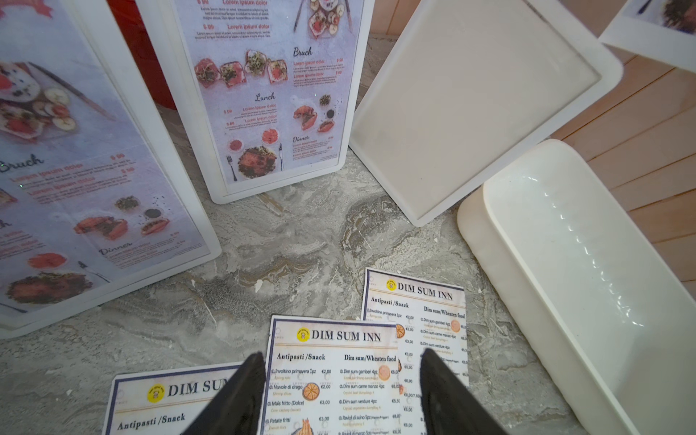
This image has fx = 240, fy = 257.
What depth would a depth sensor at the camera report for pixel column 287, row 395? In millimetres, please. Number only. 230
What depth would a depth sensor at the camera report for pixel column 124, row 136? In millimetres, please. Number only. 134
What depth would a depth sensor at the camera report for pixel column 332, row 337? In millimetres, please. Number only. 258
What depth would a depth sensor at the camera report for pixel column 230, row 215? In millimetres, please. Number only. 273
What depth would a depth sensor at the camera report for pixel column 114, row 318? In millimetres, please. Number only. 216
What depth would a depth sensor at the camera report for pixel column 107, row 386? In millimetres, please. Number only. 200
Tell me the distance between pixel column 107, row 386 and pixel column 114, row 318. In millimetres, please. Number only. 50
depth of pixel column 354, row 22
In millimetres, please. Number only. 203
